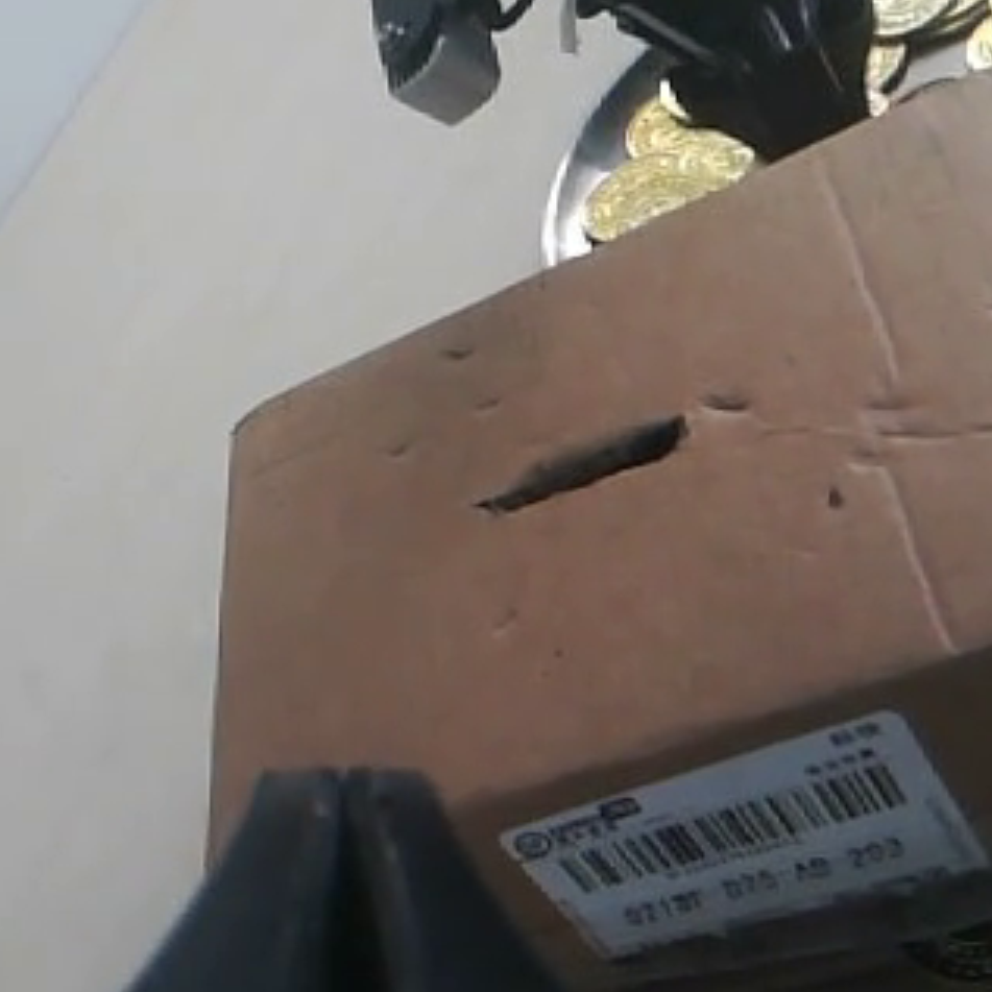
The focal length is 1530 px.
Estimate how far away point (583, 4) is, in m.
0.410
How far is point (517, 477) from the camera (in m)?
0.323
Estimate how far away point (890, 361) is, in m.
0.289
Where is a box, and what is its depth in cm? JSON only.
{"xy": [796, 571], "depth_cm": 27.1}
